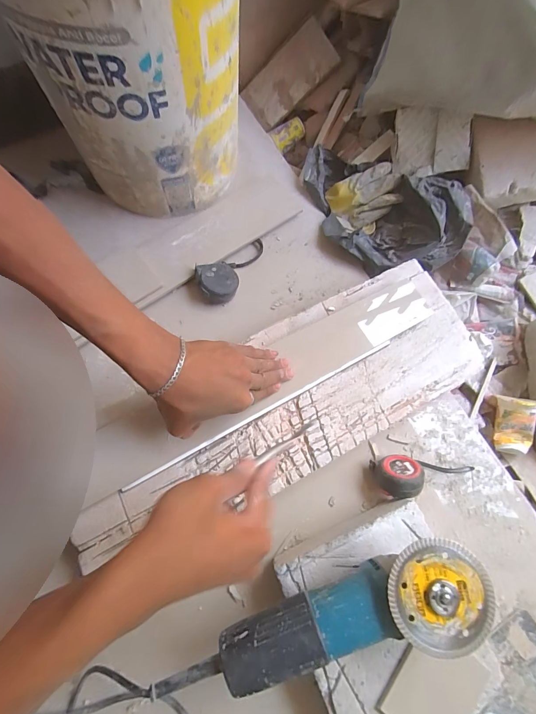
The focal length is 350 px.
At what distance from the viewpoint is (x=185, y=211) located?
0.615 metres

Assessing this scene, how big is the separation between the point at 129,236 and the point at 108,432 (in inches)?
13.81

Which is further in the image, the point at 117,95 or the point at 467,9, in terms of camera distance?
the point at 467,9

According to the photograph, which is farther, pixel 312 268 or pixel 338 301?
pixel 312 268

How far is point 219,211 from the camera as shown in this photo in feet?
2.020

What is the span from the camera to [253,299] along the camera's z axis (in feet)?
1.925

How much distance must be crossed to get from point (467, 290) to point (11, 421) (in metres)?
0.716

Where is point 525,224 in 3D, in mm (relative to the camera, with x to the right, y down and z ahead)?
(484, -248, 655)

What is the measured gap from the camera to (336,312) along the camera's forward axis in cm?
50.3

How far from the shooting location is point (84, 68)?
389mm

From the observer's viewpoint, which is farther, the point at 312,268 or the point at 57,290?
the point at 312,268

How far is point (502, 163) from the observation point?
601 millimetres

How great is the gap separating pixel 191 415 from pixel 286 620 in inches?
8.94

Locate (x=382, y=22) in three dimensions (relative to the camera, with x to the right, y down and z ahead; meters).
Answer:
(0.217, -0.635, 0.672)

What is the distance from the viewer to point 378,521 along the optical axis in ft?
1.381

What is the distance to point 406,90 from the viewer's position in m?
0.612

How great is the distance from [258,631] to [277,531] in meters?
0.140

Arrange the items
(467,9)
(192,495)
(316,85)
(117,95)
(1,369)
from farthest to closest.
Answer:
1. (316,85)
2. (467,9)
3. (117,95)
4. (1,369)
5. (192,495)

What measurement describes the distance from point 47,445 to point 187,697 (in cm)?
35.6

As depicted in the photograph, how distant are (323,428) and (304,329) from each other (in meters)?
0.141

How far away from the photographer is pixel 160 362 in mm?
321

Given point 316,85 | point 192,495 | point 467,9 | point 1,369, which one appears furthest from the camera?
point 316,85

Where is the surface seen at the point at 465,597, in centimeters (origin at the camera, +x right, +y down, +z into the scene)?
(18.7, 22.9, 32.2)
